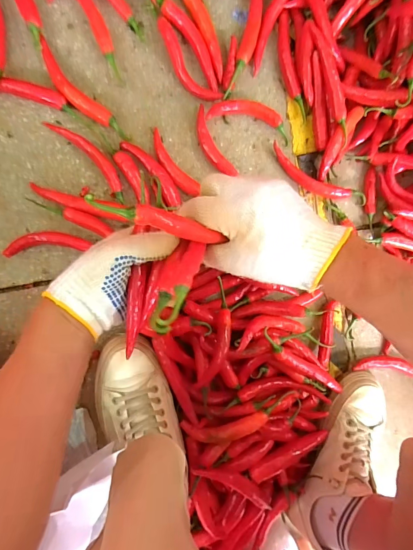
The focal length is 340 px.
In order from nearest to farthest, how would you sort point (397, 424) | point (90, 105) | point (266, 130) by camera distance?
point (90, 105) → point (266, 130) → point (397, 424)

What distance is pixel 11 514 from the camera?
21.9 centimetres

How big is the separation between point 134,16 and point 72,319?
44.0 cm

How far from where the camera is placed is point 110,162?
0.476 metres

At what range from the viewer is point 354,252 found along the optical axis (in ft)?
0.950

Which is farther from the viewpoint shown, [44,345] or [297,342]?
[297,342]

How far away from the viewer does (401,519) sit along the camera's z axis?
1.300 ft

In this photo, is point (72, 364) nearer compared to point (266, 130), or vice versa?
point (72, 364)

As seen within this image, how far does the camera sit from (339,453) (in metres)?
0.492

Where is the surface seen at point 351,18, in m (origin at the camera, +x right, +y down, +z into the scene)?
(0.209, -0.371, 0.487)

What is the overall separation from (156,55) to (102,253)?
0.348m

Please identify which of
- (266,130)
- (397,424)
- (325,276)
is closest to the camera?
(325,276)

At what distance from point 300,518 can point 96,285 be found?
47.0cm

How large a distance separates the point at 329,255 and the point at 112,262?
0.637 feet

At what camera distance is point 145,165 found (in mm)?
481

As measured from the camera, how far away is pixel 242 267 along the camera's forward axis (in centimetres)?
31.8

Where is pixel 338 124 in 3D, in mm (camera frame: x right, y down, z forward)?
(198, -226, 508)

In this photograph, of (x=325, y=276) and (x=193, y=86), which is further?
(x=193, y=86)

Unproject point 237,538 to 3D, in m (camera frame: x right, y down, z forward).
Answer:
(0.046, 0.391, 0.499)

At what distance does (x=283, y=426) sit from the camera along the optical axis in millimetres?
479

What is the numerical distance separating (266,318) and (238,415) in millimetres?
140

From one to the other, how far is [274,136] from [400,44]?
0.203m

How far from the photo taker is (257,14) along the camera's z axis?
0.494 m
